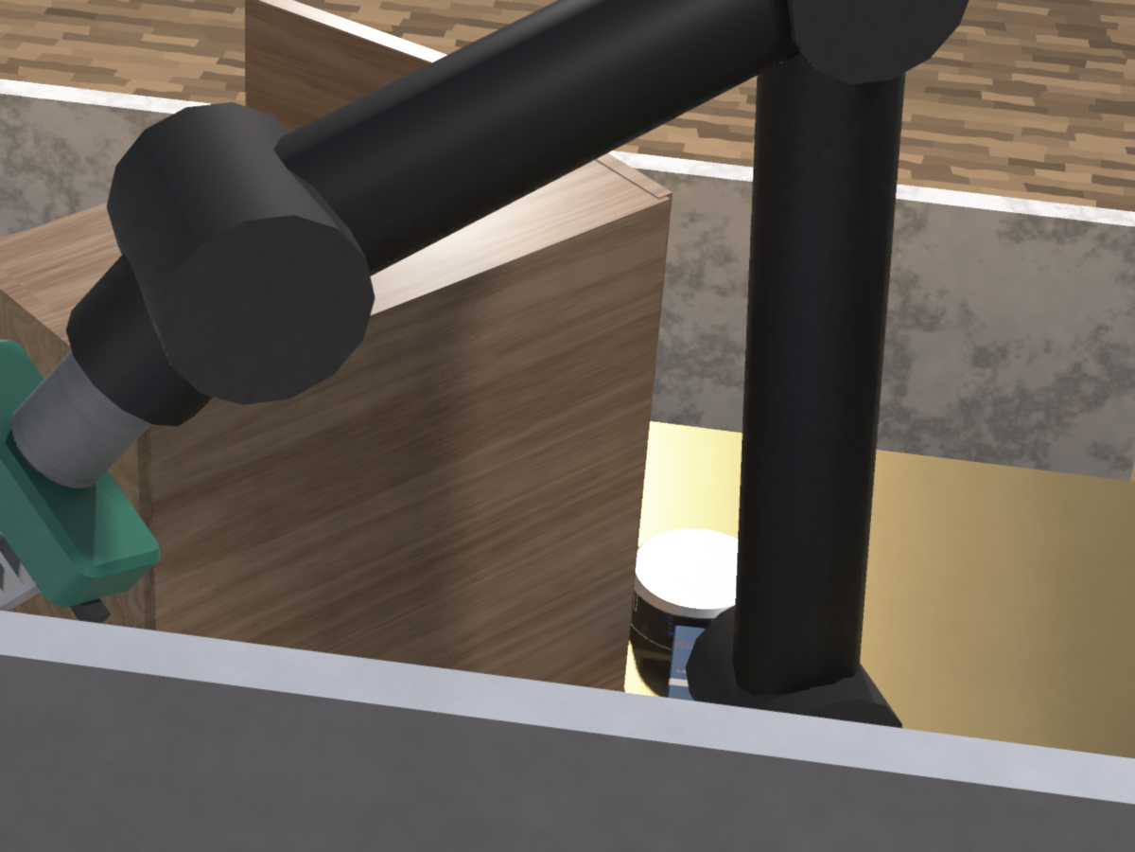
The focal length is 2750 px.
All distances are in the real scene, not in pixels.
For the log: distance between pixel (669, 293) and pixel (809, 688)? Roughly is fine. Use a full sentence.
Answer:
Pixel (669, 293) and pixel (809, 688) sit about 0.6 metres from each other.
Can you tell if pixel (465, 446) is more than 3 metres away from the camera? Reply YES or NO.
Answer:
NO
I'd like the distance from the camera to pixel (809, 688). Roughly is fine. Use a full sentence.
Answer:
The distance between the lens and pixel (809, 688) is 1.4 metres.
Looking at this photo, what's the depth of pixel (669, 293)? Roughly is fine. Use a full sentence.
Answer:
The depth of pixel (669, 293) is 1.9 metres.
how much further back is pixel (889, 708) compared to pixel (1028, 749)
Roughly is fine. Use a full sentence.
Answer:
The depth of pixel (889, 708) minus the depth of pixel (1028, 749) comes out to 0.6 metres.
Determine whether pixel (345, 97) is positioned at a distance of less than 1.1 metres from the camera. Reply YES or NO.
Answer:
NO
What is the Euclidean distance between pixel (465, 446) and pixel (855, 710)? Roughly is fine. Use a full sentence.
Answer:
From pixel (465, 446) to pixel (855, 710) it is 0.2 metres.
